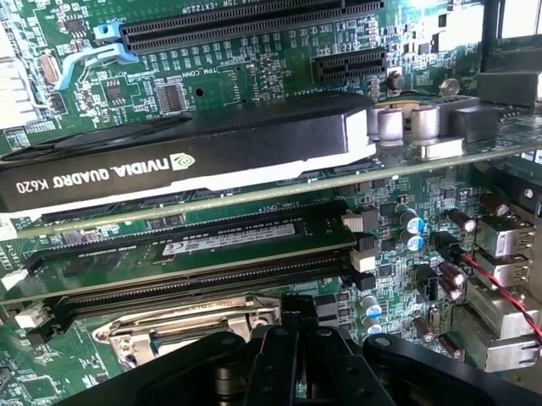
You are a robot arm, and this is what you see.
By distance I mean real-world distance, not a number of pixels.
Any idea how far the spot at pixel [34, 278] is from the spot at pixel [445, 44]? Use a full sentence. The 3D distance between the spot at pixel [34, 278] and the spot at pixel [445, 44] comes to 18.4 centimeters.
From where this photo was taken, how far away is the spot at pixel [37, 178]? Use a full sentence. The spot at pixel [37, 178] appears at a camera distance of 6.6 centimeters.
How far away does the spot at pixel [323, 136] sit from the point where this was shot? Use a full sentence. The spot at pixel [323, 136] has a depth from the camera of 6.6 centimeters.
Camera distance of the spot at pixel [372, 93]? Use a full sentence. The z-distance from the camera to the spot at pixel [372, 93] is 13.1 centimeters.
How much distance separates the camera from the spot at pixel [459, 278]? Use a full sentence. Looking through the camera, the spot at pixel [459, 278] is about 15.6 centimeters away.
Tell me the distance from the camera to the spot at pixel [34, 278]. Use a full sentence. The z-distance from the camera to the spot at pixel [34, 278] is 13.1 centimeters.
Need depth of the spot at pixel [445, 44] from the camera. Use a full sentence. From the lens, the spot at pixel [445, 44] is about 12.6 centimeters away.
